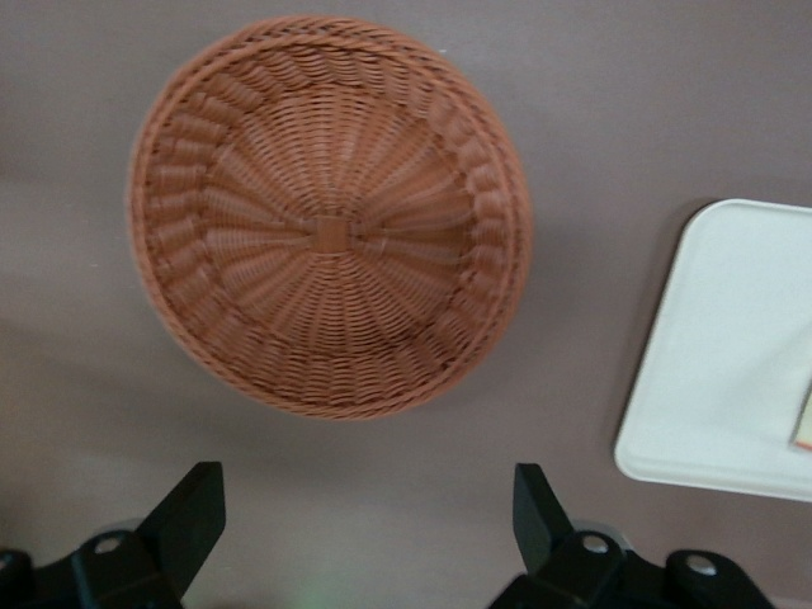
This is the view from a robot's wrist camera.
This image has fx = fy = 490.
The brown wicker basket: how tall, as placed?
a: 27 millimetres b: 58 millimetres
b
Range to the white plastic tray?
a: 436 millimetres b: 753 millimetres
a
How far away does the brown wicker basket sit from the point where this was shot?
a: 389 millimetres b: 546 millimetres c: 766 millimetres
a
